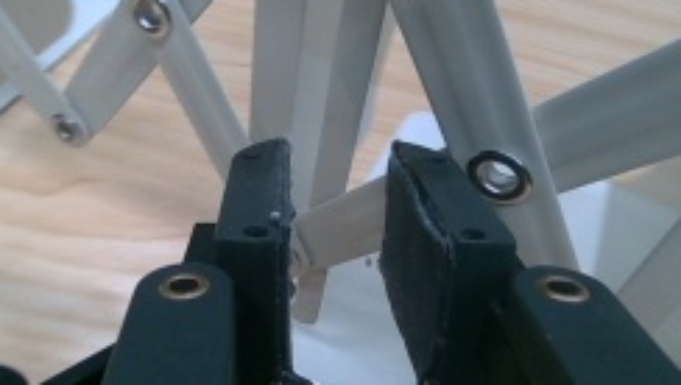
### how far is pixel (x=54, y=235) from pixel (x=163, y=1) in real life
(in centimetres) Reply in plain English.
Straight line: 10.3 centimetres.

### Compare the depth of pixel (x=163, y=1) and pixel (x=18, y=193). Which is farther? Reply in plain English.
pixel (x=18, y=193)

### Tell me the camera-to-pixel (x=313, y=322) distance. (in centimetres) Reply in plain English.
18.4 centimetres or so.

